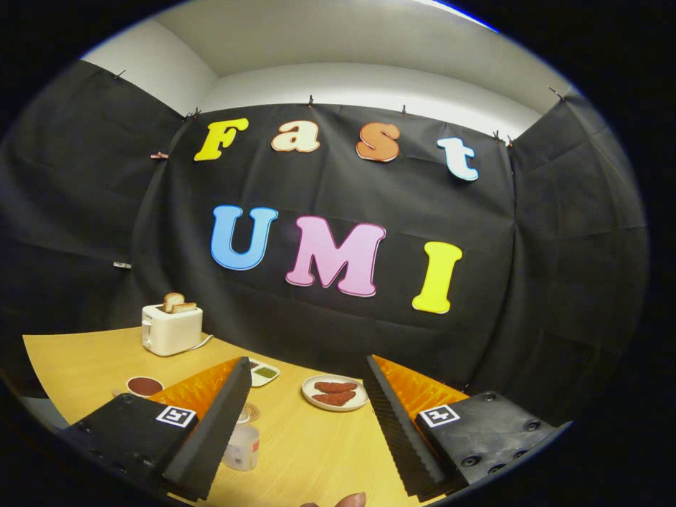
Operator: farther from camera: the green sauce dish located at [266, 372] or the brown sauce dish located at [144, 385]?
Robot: The green sauce dish
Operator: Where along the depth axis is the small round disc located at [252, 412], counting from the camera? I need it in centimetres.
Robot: 35.7 centimetres
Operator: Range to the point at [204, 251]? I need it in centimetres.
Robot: 90.6 centimetres
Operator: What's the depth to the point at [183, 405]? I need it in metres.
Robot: 0.064 metres
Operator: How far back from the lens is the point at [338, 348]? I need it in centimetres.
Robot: 79.1 centimetres
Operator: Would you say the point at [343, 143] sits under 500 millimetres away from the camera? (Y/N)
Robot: N
